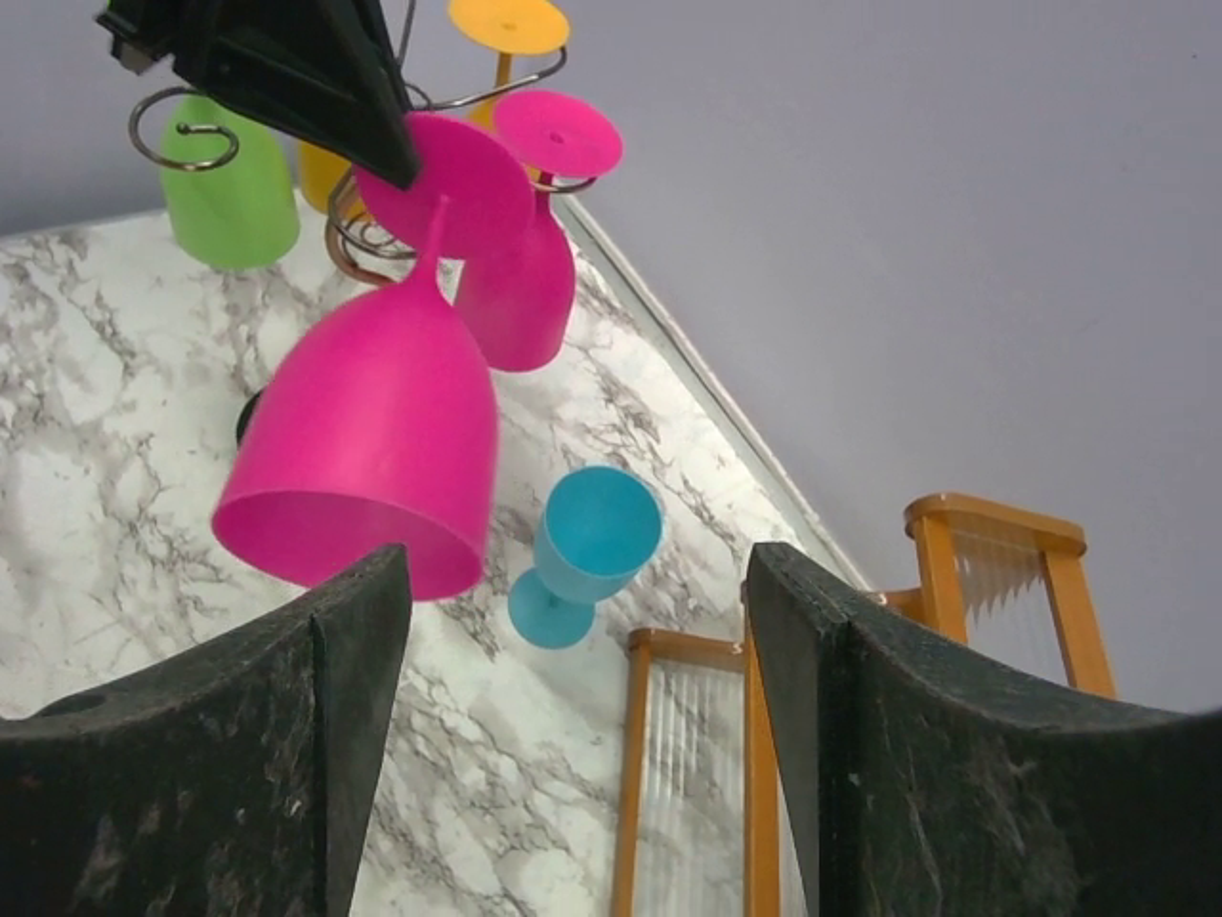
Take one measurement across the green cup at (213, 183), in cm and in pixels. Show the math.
True span ≈ 8.0 cm
Edge pixels: (163, 192), (289, 170)
Span in pixels = √((289 − 163)² + (192 − 170)²) = 128 px
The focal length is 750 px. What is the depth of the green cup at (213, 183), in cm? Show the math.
Depth = focal length × true span / span in pixels = 750 × 8.0 / 128 = 46.9 cm
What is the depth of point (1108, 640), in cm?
57.6
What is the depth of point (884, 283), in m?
0.625
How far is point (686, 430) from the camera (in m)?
0.782
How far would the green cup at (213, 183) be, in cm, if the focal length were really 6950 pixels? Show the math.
Depth = focal length × true span / span in pixels = 6950 × 8.0 / 128 = 434.4 cm
